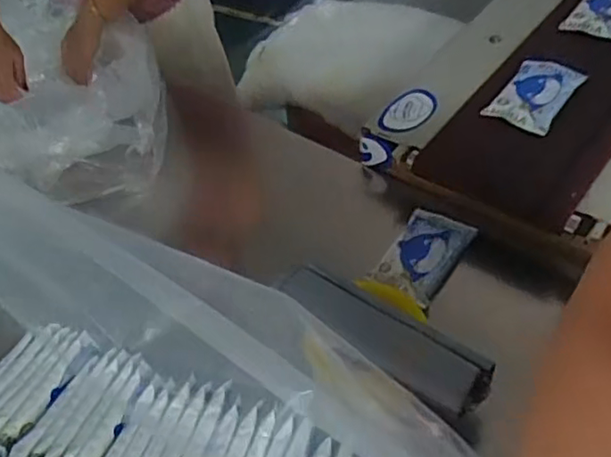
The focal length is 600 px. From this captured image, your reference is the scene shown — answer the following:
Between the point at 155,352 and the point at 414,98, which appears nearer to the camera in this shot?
the point at 155,352

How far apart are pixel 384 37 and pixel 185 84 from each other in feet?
1.67

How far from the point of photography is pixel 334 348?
0.51 metres

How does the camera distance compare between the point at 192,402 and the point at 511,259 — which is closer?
the point at 192,402

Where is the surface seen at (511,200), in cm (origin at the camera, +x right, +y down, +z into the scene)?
(25.6, -3.6, 76.6)

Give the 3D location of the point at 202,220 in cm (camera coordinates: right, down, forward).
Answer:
(-25.5, -2.1, 148.5)

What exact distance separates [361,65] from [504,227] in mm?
713

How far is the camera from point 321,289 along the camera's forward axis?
69.3 cm

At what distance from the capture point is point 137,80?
998mm

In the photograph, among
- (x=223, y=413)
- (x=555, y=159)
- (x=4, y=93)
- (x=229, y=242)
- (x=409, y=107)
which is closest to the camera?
(x=223, y=413)

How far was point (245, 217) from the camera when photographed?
1.50 m

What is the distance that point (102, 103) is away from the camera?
34.98 inches

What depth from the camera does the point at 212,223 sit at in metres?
1.50

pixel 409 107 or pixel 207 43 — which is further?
pixel 207 43

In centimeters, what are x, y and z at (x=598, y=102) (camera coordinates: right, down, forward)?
(39.8, -17.4, 83.8)

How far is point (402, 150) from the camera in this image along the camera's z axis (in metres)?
0.84

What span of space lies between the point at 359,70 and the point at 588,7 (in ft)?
1.72

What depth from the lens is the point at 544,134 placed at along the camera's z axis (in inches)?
31.53

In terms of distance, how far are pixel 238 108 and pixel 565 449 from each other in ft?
3.72

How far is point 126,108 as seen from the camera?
0.94 m

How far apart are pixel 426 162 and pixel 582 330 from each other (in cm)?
47.2

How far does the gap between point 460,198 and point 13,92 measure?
0.77 m

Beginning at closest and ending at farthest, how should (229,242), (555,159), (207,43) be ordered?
(555,159) < (207,43) < (229,242)
